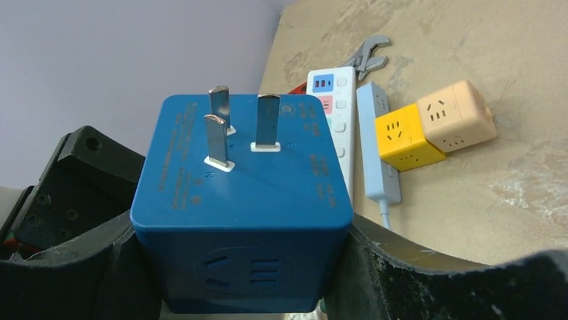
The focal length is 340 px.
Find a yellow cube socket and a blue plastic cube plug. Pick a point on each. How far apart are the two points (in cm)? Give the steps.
Yellow cube socket: pixel (399, 135), depth ≈ 40.4 cm
Blue plastic cube plug: pixel (239, 205), depth ≈ 8.9 cm
Gap across the image ≈ 18.7 cm
Depth gap = 40.4 - 8.9 = 31.5 cm
Straight-line distance = √(gap across the image² + depth gap²) = √(18.7² + 31.5²) = 36.6 cm
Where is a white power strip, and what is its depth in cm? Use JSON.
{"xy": [341, 128], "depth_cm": 51.2}
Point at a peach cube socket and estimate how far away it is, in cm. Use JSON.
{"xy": [454, 116], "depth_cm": 35.0}
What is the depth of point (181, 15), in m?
0.702
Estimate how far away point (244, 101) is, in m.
0.125
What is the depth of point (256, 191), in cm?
9.3
